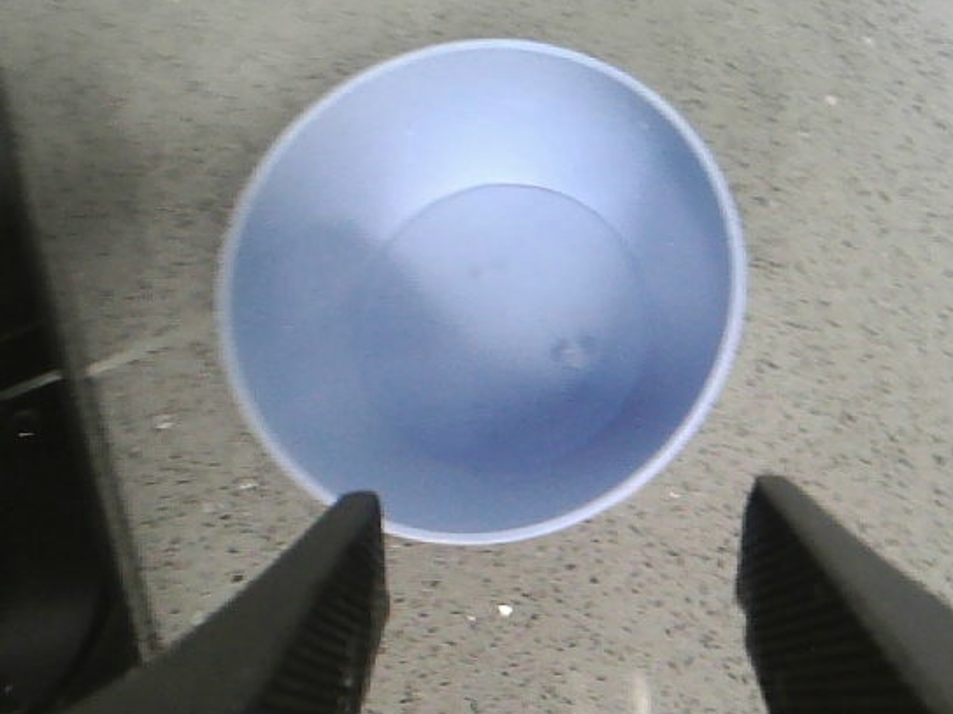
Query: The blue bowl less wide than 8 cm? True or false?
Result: False
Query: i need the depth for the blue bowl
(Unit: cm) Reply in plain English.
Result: It's about 31.9 cm away.
